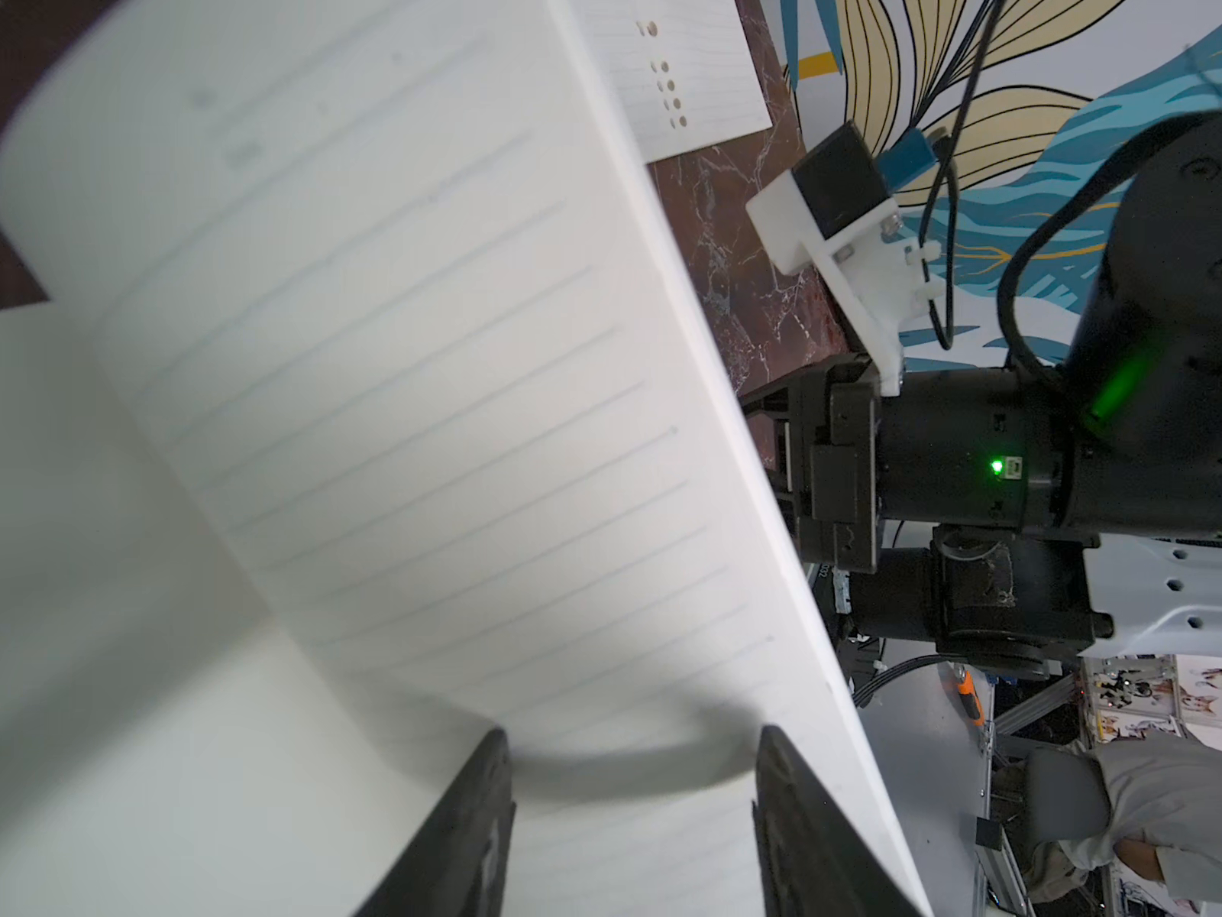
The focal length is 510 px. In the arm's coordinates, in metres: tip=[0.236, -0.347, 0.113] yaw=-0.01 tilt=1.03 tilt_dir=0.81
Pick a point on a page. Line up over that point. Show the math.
Page: at (331, 208)
Spot straight below the gripper: (632, 747)
Offset right in the image ~ -0.063 m
Offset up in the image ~ 0.066 m
Image right, in the arm's axes = (cos(yaw), sin(yaw)) = (cos(-0.01), sin(-0.01)) = (1.000, -0.010)
Image up, in the arm's axes = (-sin(yaw), cos(yaw)) = (0.010, 1.000)
Move = offset right * image right + offset up * image up = -0.063 * (1.000, -0.010) + 0.066 * (0.010, 1.000) = (-0.062, 0.067) m
Goal = tip + move = (0.236, -0.347) + (-0.062, 0.067) = (0.174, -0.280) m
Distance to move = sqrt((-0.062)**2 + 0.067**2) = 0.091 m
Lined up before moving (within 0.02 m)? 0.091 >= 0.02, so no
